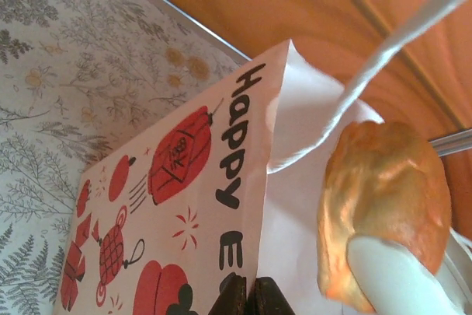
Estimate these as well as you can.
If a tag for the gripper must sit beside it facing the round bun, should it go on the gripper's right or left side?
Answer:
right
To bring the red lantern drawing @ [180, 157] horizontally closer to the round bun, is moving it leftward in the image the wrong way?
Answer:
yes
